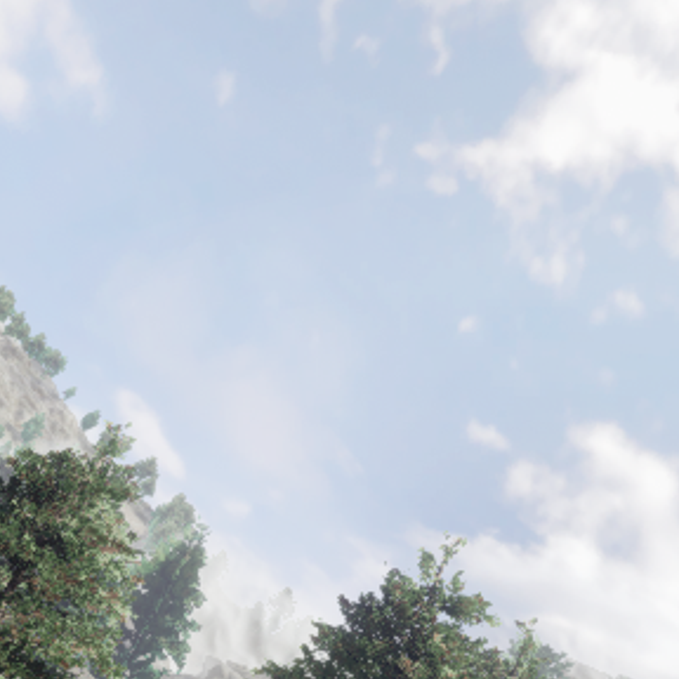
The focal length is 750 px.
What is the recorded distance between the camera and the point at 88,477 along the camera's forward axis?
53.3ft

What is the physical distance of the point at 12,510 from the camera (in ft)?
48.9

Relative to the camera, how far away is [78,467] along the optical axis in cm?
1586

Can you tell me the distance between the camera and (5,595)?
1463 centimetres
